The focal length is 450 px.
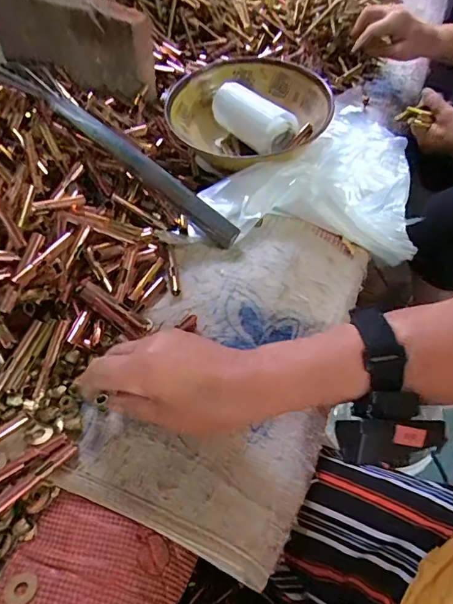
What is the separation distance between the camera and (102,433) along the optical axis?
340 millimetres

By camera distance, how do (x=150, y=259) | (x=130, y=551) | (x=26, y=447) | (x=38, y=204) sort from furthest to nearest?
(x=150, y=259) → (x=38, y=204) → (x=26, y=447) → (x=130, y=551)

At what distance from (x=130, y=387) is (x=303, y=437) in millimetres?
164

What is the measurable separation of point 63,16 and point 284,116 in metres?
0.330

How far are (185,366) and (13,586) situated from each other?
174mm

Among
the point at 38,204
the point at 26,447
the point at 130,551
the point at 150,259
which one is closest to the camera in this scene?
the point at 130,551

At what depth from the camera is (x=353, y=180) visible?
554 millimetres

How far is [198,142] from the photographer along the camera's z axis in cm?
56.9

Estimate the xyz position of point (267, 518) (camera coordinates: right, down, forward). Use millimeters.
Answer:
(31, 164, 328)

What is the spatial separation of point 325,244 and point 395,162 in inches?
6.56

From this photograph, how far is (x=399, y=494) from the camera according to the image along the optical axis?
1.225 feet

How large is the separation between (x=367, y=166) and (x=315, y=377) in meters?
0.363

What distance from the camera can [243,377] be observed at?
0.304 m

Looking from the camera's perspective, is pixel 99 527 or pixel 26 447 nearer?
pixel 99 527

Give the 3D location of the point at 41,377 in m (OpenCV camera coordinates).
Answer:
(-0.143, 0.059, 0.354)

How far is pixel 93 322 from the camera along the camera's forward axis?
384 millimetres

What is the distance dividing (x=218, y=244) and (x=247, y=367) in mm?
191

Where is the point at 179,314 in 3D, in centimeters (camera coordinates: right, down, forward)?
(-4.2, 1.2, 41.2)

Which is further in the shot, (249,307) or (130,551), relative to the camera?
(249,307)

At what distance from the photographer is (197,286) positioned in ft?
1.422

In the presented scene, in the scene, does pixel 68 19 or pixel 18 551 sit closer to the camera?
pixel 18 551

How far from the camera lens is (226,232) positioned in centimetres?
46.5

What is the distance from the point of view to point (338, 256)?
514 mm
